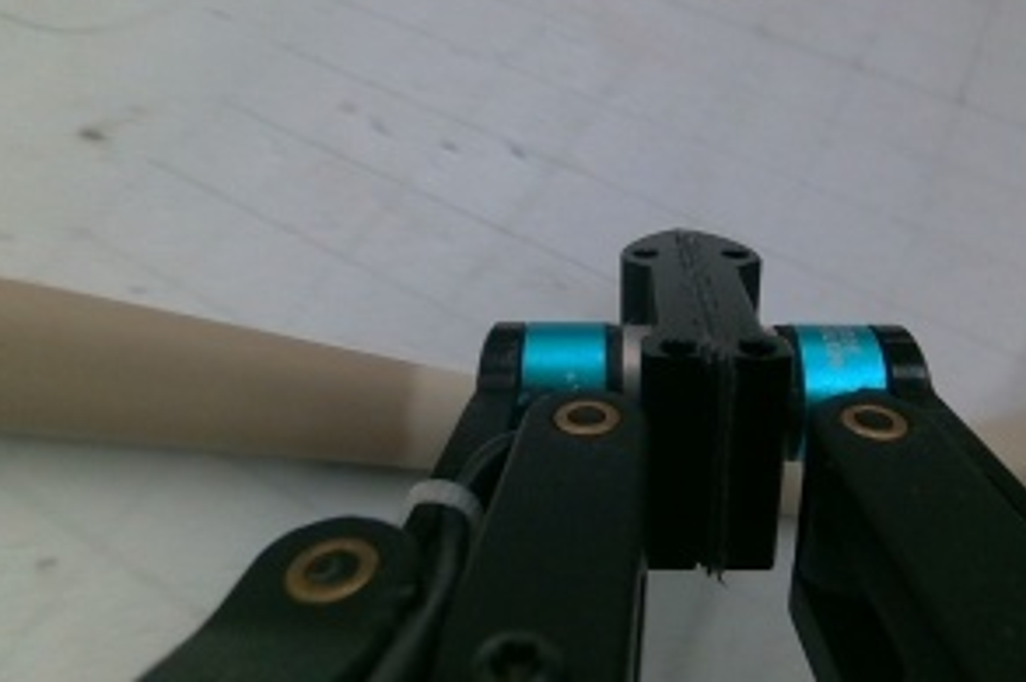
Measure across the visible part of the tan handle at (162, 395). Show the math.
Actual size ≈ 1.9 cm
Edges: (157, 440), (171, 315)
Apparent size = sqrt((171 - 157)^2 + (440 - 315)^2) = 126 px
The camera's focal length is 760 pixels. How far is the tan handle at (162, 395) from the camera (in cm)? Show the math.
Depth = focal length * actual size / apparent size = 760 * 1.9 / 126 = 11.5 cm
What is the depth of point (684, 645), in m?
0.110
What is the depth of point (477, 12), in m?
0.184
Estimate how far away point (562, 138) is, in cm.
16.2
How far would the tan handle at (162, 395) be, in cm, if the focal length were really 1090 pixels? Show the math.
Depth = focal length * actual size / apparent size = 1090 * 1.9 / 126 = 16.4 cm
